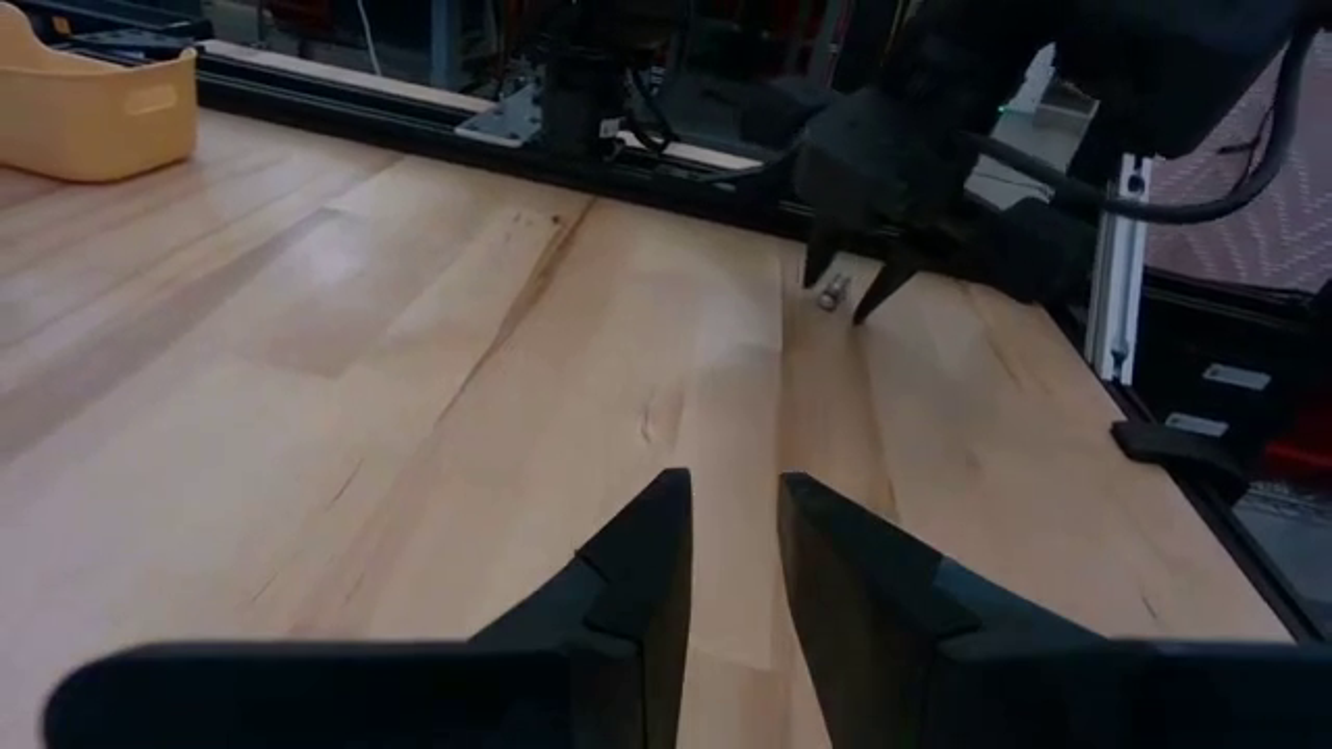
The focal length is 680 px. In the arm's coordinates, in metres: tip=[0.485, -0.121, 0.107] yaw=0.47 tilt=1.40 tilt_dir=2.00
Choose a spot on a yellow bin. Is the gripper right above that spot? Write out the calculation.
Yellow bin: pixel (98, 117)
Going straight down, the gripper lands: below the image
Offset right in the image ≈ -0.308 m
Offset up in the image ≈ 0.288 m
Image right, in the arm's axes = (cos(yaw), sin(yaw)) = (cos(0.47), sin(0.47)) = (0.892, 0.453)
Image up, in the arm's axes = (-sin(yaw), cos(yaw)) = (-0.453, 0.892)
Move = offset right * image right + offset up * image up = -0.308 * (0.892, 0.453) + 0.288 * (-0.453, 0.892) = (-0.405, 0.117) m
Goal = tip + move = (0.485, -0.121) + (-0.405, 0.117) = (0.080, -0.004) m
Distance to move = sqrt((-0.405)^2 + 0.117^2) = 0.422 m
Lined up (within 0.02 m)? 0.422 >= 0.02, so no
